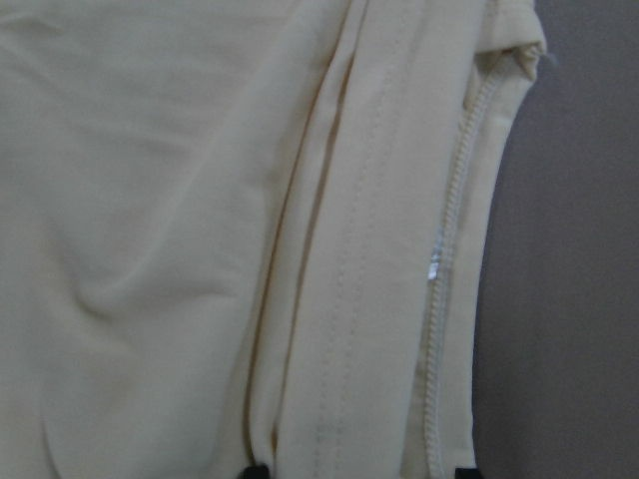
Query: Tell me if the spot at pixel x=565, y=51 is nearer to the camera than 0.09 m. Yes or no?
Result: No
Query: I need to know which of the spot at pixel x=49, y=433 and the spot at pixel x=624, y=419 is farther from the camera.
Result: The spot at pixel x=624, y=419
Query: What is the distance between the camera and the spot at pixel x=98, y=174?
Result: Around 0.154 m
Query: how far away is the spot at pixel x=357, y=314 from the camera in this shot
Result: Around 0.150 m
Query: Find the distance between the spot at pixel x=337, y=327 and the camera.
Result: Around 0.149 m
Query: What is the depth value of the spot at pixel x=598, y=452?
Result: Around 0.163 m
